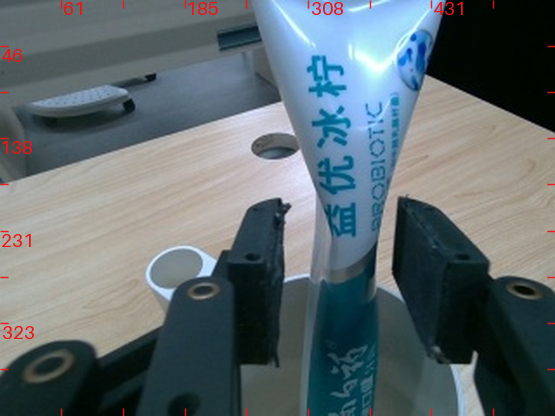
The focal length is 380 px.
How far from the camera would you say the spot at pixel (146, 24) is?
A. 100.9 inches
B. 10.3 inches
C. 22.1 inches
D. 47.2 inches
D
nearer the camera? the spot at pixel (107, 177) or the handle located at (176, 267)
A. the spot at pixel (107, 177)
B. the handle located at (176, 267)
B
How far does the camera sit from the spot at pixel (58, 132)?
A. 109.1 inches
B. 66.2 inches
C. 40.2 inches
B
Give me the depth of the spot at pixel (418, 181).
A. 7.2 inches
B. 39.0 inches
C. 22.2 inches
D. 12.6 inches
D
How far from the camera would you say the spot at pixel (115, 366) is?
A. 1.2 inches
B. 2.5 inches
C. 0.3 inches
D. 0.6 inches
B
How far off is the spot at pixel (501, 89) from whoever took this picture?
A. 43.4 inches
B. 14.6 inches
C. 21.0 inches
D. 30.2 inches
A
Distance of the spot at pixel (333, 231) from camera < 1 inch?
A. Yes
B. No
B
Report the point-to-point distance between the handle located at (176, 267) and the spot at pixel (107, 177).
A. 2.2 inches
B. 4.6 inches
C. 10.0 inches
C
